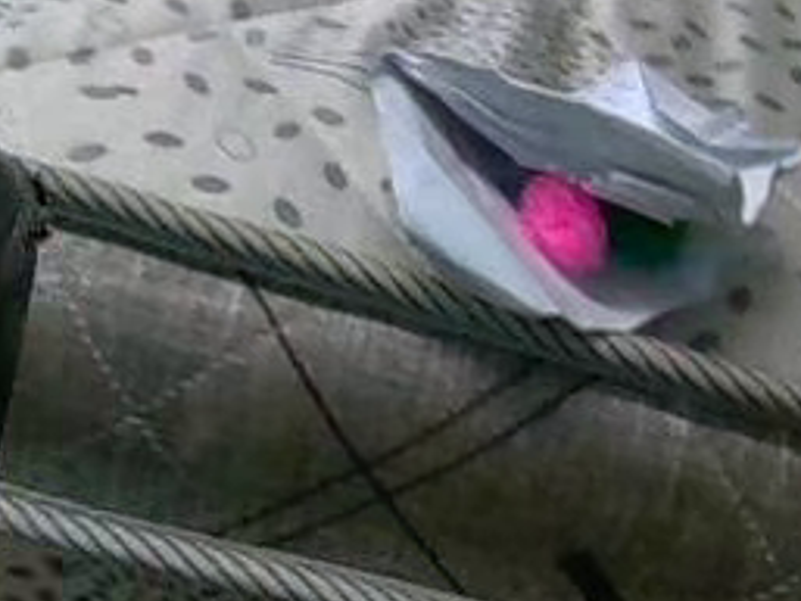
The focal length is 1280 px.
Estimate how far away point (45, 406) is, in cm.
26.7
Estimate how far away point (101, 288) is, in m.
0.265
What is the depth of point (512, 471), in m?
0.264
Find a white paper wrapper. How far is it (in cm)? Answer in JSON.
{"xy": [662, 154], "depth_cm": 24.3}
